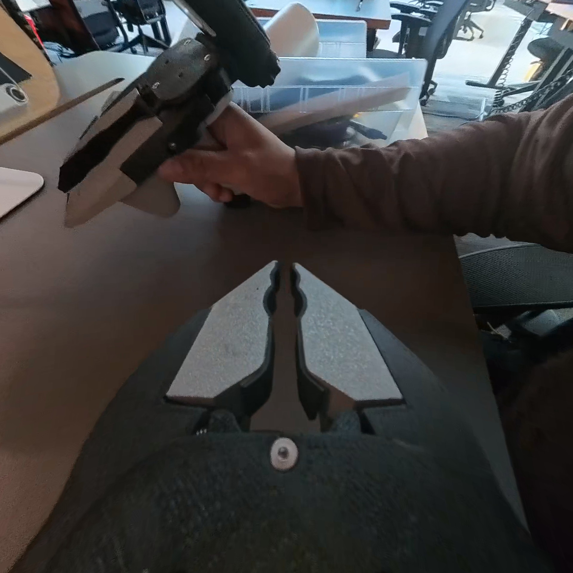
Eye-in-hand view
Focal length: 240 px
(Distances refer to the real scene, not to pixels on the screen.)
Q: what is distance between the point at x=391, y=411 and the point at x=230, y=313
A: Roughly 0.06 m.
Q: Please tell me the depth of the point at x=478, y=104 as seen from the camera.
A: Roughly 2.55 m.
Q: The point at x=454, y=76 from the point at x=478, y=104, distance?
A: Roughly 0.86 m.
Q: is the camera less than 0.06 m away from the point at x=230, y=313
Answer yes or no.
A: No.
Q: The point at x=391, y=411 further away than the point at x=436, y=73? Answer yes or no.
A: No.
